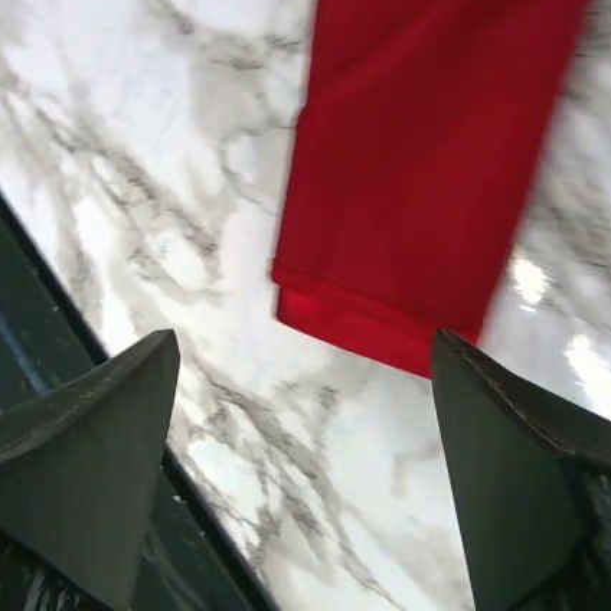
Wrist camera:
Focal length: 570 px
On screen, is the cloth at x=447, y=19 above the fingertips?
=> yes
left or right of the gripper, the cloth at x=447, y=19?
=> right
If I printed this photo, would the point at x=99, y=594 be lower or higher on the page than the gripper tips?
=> lower
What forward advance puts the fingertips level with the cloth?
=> 8.2 centimeters
